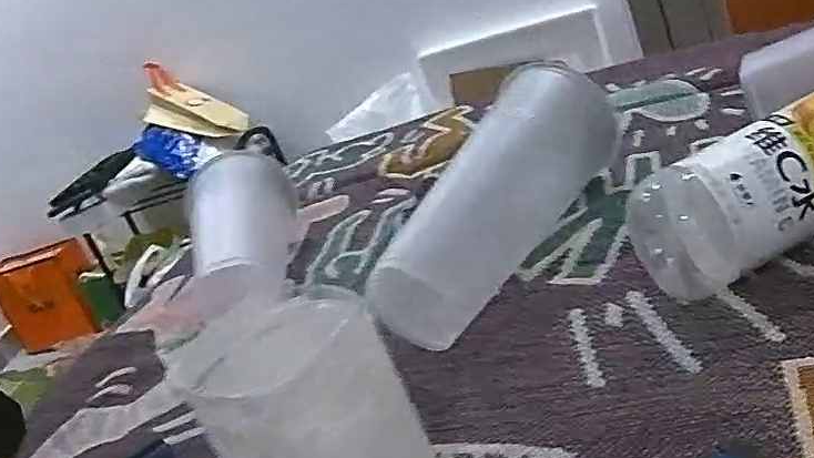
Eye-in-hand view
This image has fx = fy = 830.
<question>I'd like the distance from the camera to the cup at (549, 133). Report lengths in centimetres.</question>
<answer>approximately 46 centimetres</answer>
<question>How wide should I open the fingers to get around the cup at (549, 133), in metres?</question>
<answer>approximately 0.06 metres</answer>
